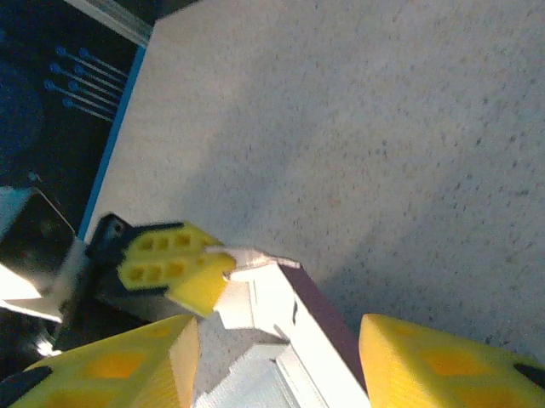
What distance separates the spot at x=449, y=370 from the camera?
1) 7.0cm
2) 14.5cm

1

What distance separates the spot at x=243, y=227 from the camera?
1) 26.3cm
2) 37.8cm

2

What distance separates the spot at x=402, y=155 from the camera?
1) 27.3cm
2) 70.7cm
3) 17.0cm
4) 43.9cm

1

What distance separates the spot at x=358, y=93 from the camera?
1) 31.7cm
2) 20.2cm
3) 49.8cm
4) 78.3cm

1

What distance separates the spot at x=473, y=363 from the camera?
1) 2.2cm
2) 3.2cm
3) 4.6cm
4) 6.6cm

4

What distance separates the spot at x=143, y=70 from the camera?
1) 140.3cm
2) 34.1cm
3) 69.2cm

3

